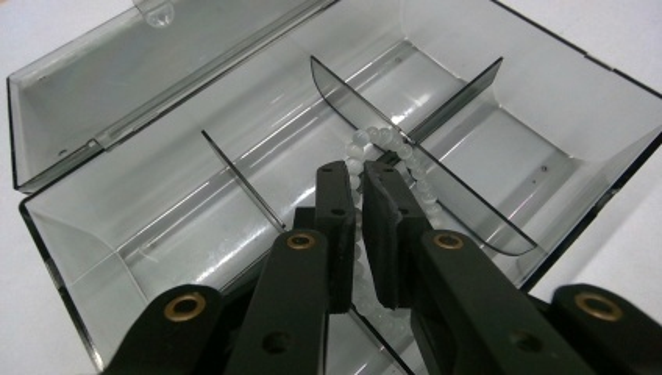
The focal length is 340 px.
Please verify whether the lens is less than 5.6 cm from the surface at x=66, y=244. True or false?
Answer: false
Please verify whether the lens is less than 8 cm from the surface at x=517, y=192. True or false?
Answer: false
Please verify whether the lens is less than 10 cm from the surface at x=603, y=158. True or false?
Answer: false
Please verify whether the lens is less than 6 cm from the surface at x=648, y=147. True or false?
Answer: false
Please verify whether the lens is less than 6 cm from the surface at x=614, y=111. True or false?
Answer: false
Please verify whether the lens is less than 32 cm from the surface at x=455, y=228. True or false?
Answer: true
